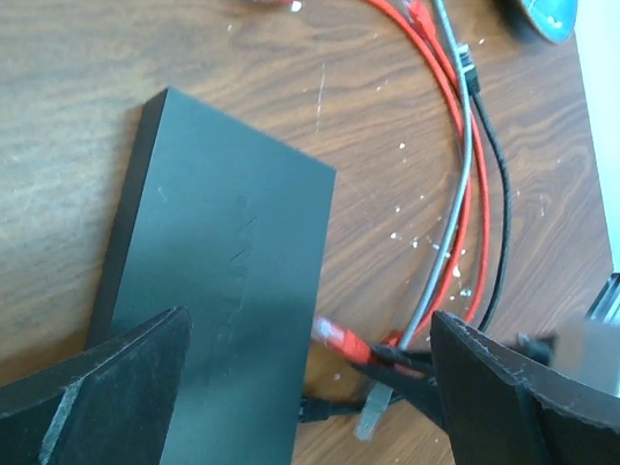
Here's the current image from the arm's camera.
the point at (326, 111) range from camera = 28 cm
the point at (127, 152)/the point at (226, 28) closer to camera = the point at (127, 152)
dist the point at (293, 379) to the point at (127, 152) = 13 cm
